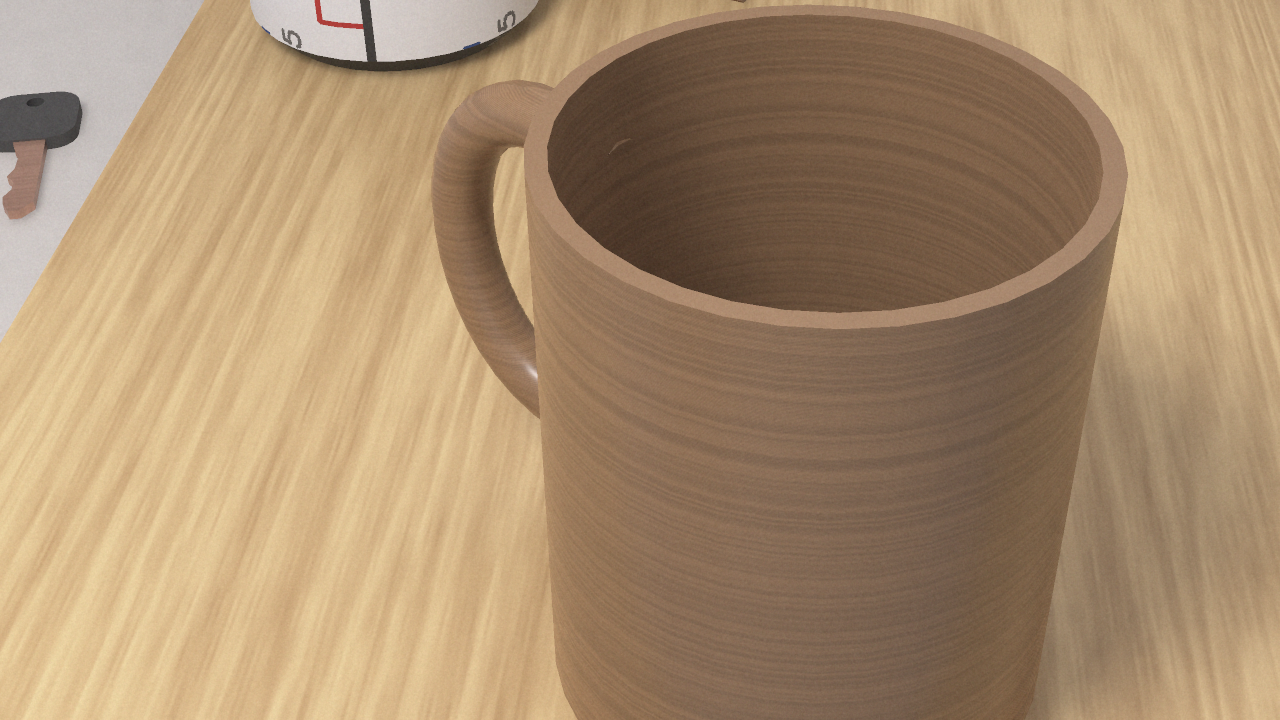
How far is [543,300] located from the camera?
230 millimetres

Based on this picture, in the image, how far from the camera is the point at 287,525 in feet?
1.015

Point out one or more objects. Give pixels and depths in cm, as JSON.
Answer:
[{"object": "key", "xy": [32, 140], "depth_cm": 40.5}]

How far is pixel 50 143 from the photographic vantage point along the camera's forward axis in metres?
0.406

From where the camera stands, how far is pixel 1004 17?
446 millimetres

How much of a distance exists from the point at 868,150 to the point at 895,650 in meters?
0.077

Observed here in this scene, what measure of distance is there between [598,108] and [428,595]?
0.297 feet

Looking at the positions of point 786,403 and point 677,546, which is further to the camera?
point 677,546

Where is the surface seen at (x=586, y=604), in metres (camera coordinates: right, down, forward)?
(-0.007, 0.034, 0.254)

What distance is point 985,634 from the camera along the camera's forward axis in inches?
9.58

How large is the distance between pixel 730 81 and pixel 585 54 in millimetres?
176

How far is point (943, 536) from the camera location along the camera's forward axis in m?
0.226

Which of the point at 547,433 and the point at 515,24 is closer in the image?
the point at 547,433

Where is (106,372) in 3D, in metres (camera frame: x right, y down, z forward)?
(-0.101, 0.002, 0.342)

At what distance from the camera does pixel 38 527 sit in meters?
0.310

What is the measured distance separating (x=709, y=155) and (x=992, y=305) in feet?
0.249

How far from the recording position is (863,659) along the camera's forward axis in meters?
0.236

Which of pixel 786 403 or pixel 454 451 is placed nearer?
pixel 786 403
